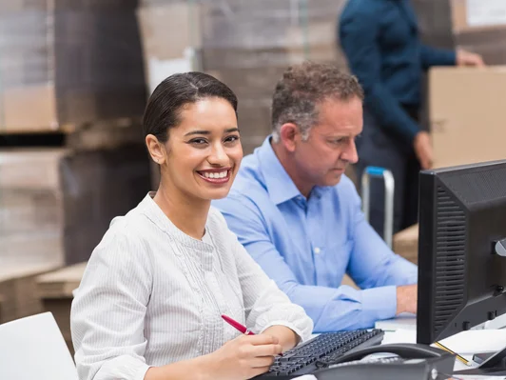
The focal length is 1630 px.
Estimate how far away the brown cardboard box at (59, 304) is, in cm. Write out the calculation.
Opposite edges: (85, 262), (71, 353)
Real size: about 36.5 cm
Size in the image = sqrt((85 - 71)^2 + (353 - 262)^2) = 92 px
Depth = focal length * real size / size in the image = 1630 * 36.5 / 92 = 646.7 cm
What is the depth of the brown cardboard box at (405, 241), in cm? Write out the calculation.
Opposite edges: (416, 223), (414, 263)
Real size: about 15.3 cm
Size in the image = sqrt((416 - 414)^2 + (263 - 223)^2) = 40 px
Depth = focal length * real size / size in the image = 1630 * 15.3 / 40 = 623.5 cm
